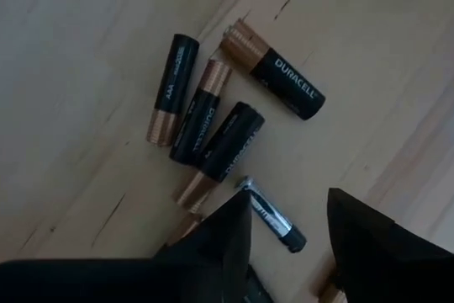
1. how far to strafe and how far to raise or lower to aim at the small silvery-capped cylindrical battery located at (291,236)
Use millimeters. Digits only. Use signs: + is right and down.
[+5, +24]
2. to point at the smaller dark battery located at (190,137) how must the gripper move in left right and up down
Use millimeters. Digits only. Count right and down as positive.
[-36, -24]
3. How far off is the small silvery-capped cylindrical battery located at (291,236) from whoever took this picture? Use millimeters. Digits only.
125
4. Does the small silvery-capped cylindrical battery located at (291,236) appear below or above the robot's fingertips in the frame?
below
